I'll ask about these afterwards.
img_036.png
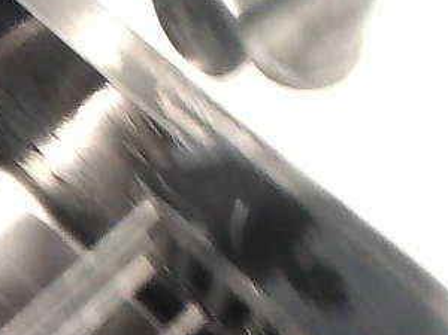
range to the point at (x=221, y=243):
9.2 inches
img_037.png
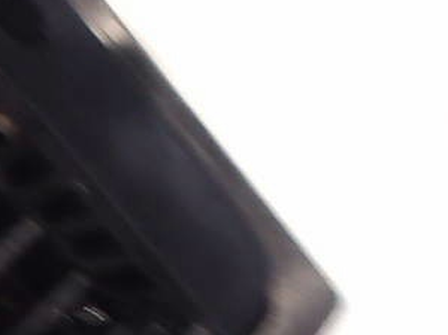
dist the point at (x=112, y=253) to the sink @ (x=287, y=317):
2.8 inches
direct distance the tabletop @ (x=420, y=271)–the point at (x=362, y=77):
3.7 inches
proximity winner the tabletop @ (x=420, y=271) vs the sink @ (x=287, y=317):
The sink
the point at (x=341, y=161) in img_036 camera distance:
10.5 inches
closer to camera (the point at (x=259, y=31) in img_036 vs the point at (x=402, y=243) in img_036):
The point at (x=259, y=31) in img_036
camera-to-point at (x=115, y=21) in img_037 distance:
9.5 inches
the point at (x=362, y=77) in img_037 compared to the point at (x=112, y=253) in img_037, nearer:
The point at (x=112, y=253) in img_037
